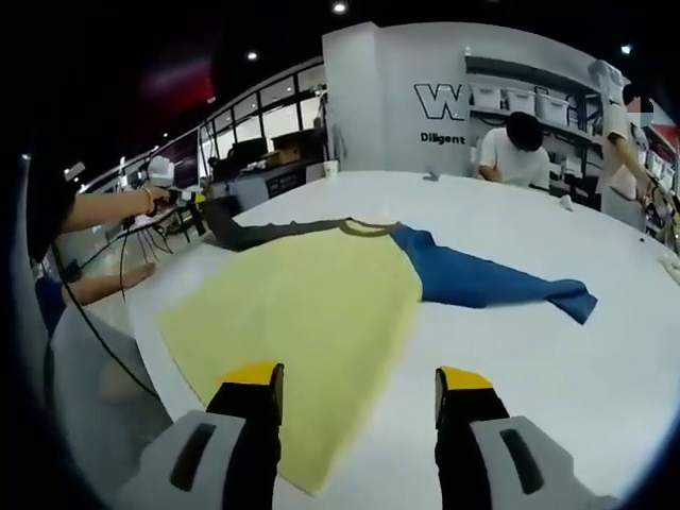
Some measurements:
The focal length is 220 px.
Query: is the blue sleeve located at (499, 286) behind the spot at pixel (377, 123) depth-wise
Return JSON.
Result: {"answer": false}
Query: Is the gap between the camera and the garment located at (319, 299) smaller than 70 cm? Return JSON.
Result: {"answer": true}
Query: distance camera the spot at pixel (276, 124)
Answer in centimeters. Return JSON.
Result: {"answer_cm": 348.7}
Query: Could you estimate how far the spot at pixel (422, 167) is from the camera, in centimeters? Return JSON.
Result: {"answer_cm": 245.4}
